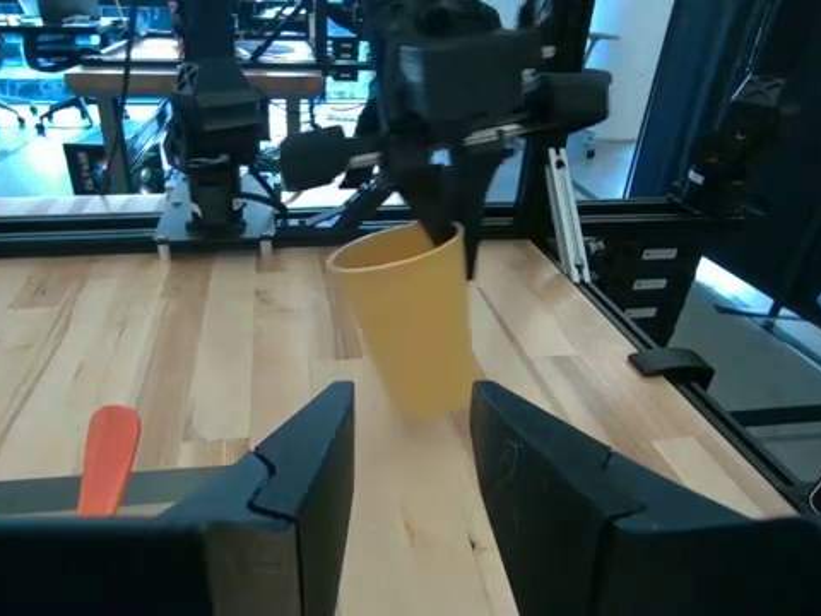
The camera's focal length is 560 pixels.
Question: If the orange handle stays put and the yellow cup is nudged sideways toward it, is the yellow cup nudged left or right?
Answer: left

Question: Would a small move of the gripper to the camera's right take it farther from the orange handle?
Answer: yes

